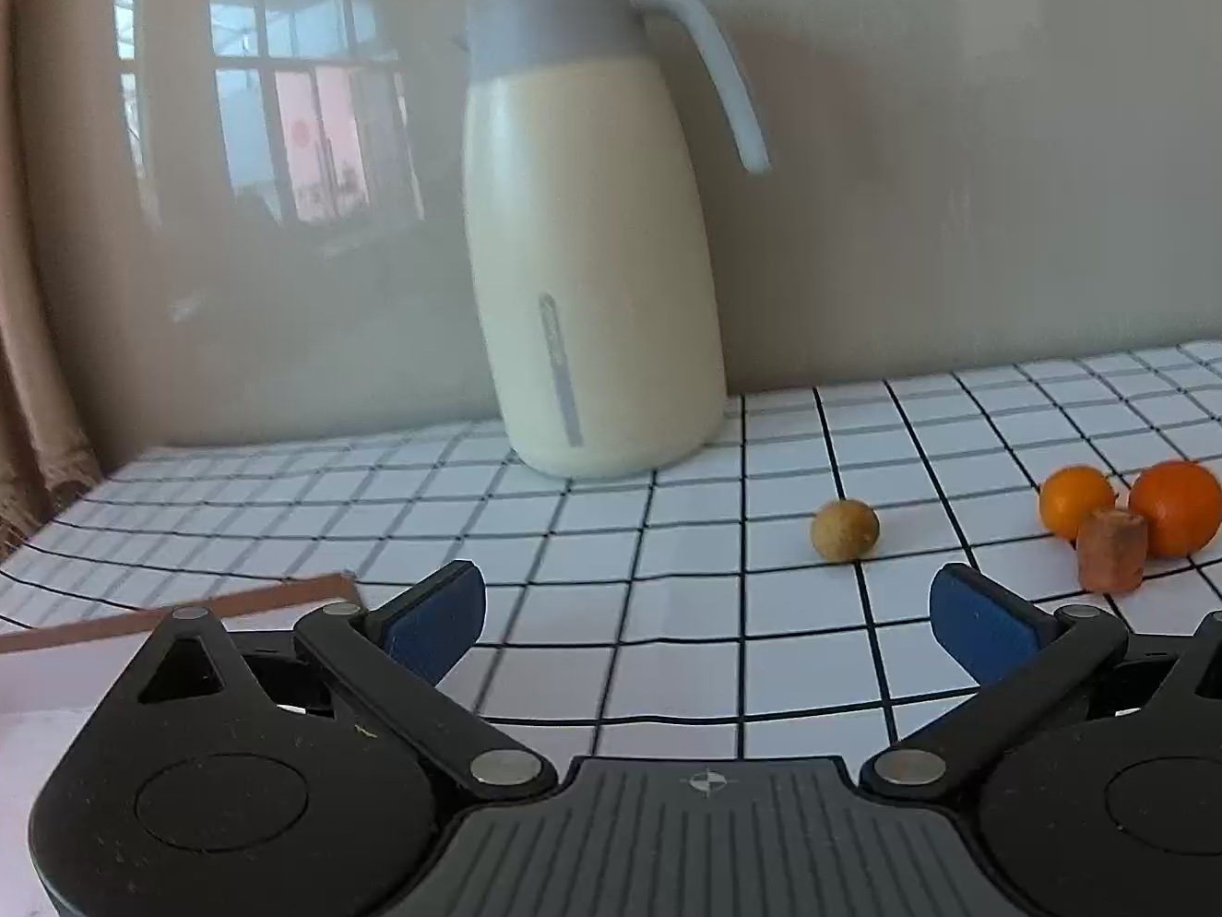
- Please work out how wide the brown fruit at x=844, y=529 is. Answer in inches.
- Something like 1.2 inches.
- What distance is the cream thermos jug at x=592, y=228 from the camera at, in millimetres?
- Looks like 325 millimetres.
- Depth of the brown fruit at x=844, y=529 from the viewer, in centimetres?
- It's 26.9 centimetres away.
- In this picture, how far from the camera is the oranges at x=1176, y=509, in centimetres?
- It's 22.4 centimetres away.
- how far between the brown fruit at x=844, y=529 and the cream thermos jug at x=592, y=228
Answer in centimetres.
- Estimated: 18.3 centimetres.
